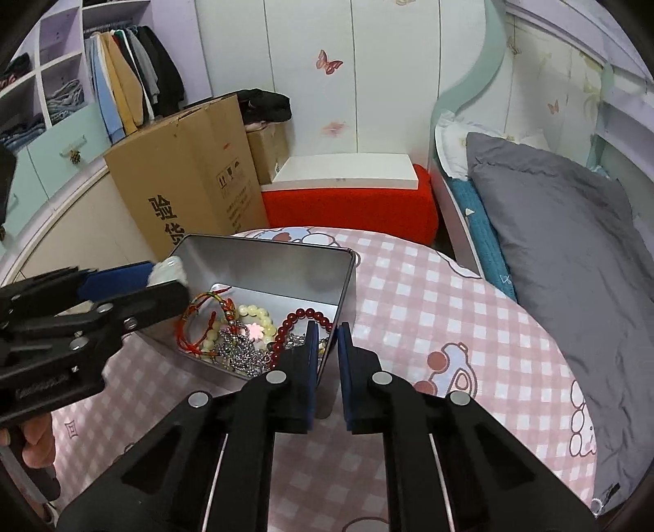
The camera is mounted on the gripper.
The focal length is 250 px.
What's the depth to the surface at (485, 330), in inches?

6.9

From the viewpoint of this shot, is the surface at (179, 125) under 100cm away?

yes

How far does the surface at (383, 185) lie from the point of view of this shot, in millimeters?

1002

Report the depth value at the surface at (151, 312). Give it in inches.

3.6

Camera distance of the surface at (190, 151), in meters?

0.564

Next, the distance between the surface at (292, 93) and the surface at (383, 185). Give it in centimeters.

64.4

